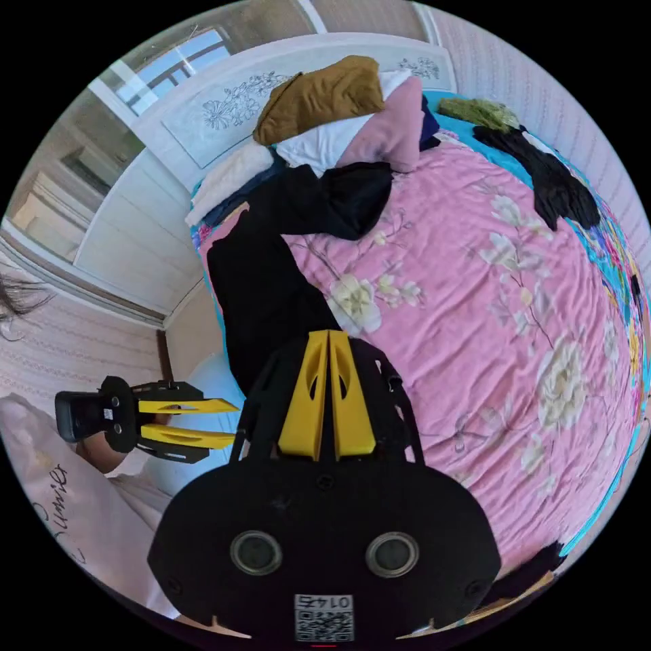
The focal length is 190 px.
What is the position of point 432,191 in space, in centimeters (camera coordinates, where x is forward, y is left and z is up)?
(28.8, -22.0, 28.9)

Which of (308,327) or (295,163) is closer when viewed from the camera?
(308,327)

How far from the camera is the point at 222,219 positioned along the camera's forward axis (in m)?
0.448

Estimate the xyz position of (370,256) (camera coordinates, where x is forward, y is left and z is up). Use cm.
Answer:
(28.5, -7.1, 12.1)

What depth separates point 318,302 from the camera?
0.961ft

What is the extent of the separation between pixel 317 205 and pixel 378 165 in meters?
0.168

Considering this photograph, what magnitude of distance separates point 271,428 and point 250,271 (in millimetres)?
330

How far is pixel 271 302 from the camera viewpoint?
0.307 meters

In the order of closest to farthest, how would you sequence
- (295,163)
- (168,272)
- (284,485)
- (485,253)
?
(284,485) < (485,253) < (295,163) < (168,272)

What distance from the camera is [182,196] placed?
0.684m

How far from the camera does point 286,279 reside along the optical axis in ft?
1.036

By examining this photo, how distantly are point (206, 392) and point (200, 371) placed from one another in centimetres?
6.6

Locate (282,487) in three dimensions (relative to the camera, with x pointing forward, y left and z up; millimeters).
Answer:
(42, 12, -44)

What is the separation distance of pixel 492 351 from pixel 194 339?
1532 mm

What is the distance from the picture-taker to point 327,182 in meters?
0.313

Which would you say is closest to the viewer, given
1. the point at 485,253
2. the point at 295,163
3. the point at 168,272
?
the point at 485,253

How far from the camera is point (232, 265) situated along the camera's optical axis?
344mm

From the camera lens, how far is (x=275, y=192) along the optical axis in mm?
324

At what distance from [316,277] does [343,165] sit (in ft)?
0.933

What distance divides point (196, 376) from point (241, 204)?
0.474 metres

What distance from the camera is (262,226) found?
34.0 cm

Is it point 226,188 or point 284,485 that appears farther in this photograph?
point 226,188

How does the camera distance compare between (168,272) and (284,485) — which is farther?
(168,272)
